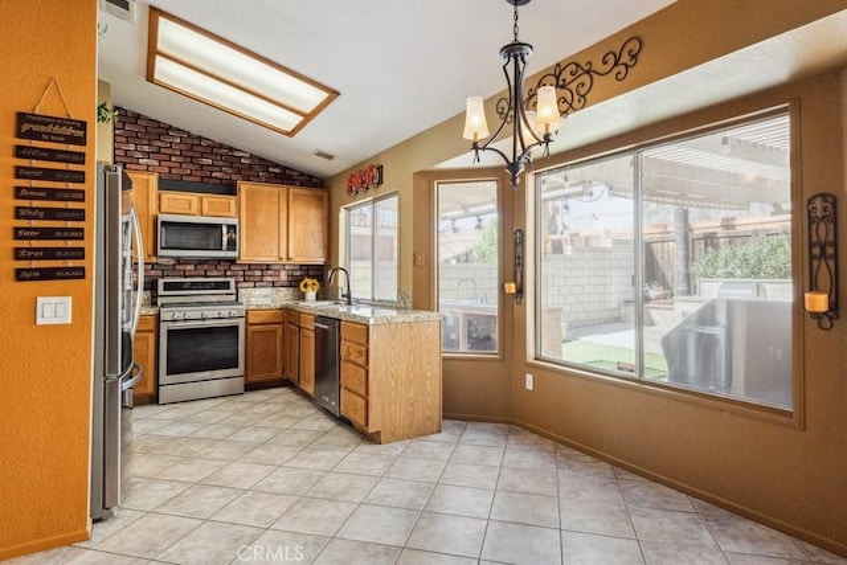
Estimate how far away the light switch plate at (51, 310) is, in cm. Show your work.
Endpoints: (35, 310), (71, 310)
Actual span ~ 16.0 cm
Apparent span = 71 - 35 = 36 px
Focal length ~ 460 px
Depth = focal length * actual span / apparent span = 460 * 16.0 / 36 = 204.4 cm
